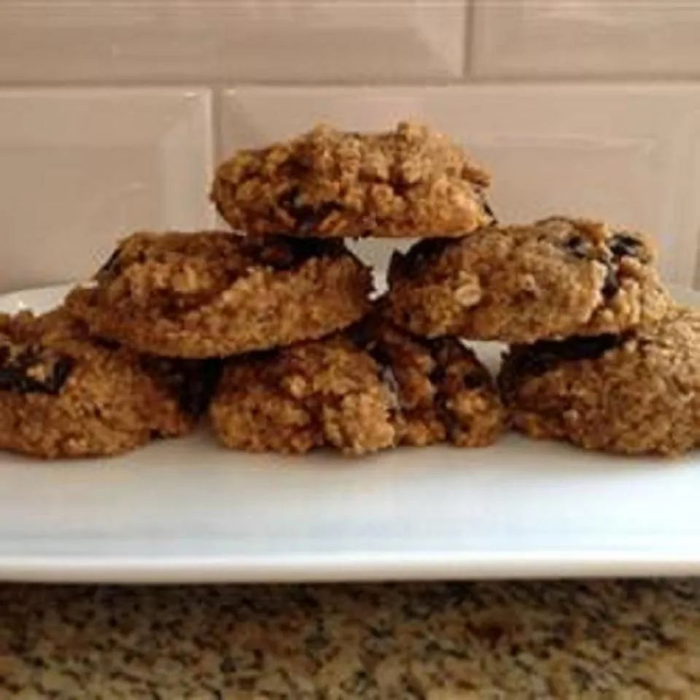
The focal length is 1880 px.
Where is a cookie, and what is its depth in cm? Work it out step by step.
Location: (221, 293)
Opposite edges: (65, 302), (370, 286)
Size in pixels = sqrt((370 - 65)^2 + (302 - 286)^2) = 305 px
Real size ≈ 6.8 cm
Depth = focal length * real size / size in pixels = 1880 * 6.8 / 305 = 41.9 cm
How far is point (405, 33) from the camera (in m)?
0.511
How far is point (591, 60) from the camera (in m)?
0.516
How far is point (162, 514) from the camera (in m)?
0.400
